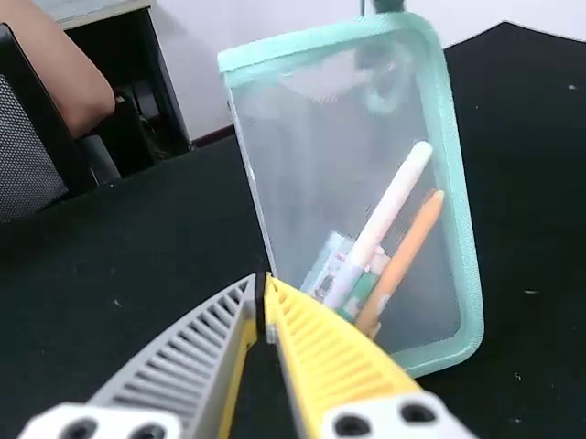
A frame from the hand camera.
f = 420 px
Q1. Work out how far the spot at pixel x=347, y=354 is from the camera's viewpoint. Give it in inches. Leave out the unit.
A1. 3.7

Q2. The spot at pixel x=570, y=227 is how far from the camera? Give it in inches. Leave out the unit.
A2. 13.5

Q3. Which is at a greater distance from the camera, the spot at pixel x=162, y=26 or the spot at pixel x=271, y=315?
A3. spot at pixel x=162, y=26

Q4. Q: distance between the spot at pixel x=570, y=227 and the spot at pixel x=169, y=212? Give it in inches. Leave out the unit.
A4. 14.2

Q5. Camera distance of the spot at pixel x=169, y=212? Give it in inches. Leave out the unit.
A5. 16.7

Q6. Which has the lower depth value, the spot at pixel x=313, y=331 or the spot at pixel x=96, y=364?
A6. spot at pixel x=313, y=331

